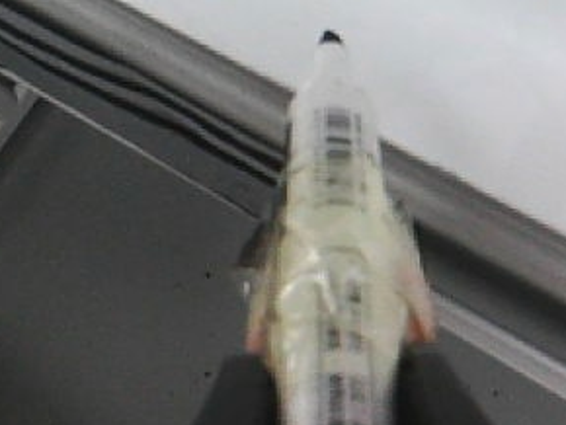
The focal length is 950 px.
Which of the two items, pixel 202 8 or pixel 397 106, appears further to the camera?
pixel 202 8

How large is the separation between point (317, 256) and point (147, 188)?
1098mm

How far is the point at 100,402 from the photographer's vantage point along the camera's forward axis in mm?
1139

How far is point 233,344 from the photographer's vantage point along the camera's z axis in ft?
3.69

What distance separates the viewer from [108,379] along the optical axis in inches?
45.12

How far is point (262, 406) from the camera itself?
100mm

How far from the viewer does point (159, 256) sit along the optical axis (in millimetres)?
1175

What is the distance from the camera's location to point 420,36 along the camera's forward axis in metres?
0.25

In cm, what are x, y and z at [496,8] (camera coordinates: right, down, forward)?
(5.2, -5.0, 22.8)

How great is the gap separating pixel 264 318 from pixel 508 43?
0.451 ft

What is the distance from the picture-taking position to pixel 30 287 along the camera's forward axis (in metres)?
1.20

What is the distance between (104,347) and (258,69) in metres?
0.92

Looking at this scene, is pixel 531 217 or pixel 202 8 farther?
pixel 202 8

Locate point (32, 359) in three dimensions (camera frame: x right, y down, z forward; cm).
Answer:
(-29.8, 17.5, 117.5)

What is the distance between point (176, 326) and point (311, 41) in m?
0.91

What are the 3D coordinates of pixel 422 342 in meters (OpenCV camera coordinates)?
(0.017, 0.016, 0.118)

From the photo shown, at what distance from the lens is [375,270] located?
4.68 inches

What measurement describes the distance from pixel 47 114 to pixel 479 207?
1059mm

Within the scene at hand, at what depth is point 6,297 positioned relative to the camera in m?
1.20

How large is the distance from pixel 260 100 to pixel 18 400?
0.96m
